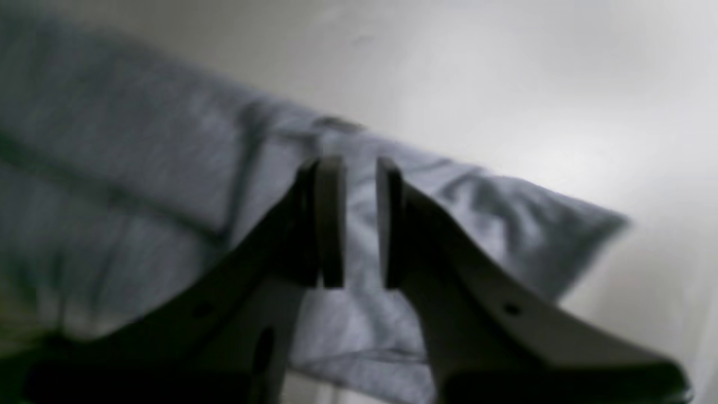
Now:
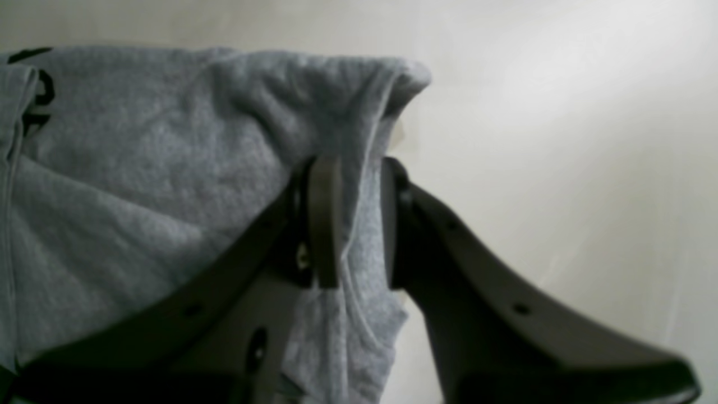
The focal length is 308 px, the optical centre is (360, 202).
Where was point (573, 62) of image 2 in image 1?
[616, 203]
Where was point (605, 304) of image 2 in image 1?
hidden
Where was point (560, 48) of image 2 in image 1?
[610, 192]
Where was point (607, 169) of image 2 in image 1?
[626, 281]
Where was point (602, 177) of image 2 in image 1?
[623, 285]
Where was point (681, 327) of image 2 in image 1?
out of view
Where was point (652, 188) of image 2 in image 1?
[652, 302]
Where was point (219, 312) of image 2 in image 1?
on the gripper
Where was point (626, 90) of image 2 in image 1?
[645, 230]
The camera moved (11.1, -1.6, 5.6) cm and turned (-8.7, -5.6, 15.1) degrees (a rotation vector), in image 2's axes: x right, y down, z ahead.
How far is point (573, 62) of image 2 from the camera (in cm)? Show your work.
In image 1: (616, 203)
Lens distortion: small
Without the rotation = (616, 203) rotated by (8.7, 5.6, -15.1) degrees = (664, 74)
Shift in x = 664 − 573 = 91 px
Pixels from centre = 664 − 360 = 304 px
Depth = (focal length × move right − pixels from centre × move ahead) ÷ shift = (308 × 11.1 − 304 × 5.6) ÷ 91 = (3418.8 − 1702.4) ÷ 91 = 1716.4 ÷ 91 = 18.9 cm
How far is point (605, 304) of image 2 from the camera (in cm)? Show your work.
In image 1: hidden, so can't triangulate
Estimated depth ≈ 19.6 cm
